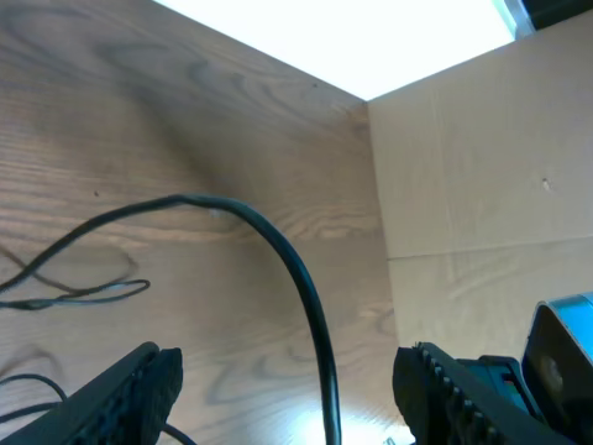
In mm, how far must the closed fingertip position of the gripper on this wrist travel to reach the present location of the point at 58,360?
410

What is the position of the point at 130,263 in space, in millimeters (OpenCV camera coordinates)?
(-202, 50, 483)

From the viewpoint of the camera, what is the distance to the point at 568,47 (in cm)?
76.5

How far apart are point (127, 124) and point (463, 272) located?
2.420 feet

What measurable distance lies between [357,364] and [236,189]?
1.486ft

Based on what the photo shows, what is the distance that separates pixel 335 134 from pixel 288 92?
0.529 feet

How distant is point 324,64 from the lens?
2.708 ft

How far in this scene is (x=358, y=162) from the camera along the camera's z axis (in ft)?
3.163

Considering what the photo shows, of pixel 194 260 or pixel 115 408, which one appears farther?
pixel 194 260

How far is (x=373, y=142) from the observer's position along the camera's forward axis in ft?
3.356

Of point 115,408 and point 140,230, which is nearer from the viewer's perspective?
point 115,408

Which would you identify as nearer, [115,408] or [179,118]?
[115,408]

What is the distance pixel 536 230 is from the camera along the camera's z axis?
31.53 inches

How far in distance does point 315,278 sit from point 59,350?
1.494 feet

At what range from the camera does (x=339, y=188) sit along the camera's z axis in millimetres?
877

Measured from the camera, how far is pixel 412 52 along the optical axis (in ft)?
2.721

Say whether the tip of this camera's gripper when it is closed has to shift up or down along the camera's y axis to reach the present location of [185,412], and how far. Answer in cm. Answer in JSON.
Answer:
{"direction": "down", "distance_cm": 21.1}

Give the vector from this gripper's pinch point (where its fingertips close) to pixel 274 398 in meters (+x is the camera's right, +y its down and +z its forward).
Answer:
(-0.032, 0.246, 0.541)

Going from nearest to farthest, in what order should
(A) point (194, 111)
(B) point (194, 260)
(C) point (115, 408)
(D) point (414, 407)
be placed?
(C) point (115, 408)
(D) point (414, 407)
(B) point (194, 260)
(A) point (194, 111)

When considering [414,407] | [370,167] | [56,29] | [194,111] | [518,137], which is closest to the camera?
[414,407]

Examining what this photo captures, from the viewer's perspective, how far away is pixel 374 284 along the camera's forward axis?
93.5cm

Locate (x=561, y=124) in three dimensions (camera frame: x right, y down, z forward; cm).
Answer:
(50.9, -18.8, 77.3)

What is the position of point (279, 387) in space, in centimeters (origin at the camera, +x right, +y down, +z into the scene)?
(-2.7, 26.8, 65.0)

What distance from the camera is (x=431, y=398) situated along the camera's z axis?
3.37 inches

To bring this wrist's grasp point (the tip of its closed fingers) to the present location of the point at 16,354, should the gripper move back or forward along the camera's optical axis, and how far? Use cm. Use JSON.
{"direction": "forward", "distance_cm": 28.4}

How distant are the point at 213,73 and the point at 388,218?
0.560 meters

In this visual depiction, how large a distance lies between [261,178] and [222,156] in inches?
3.43
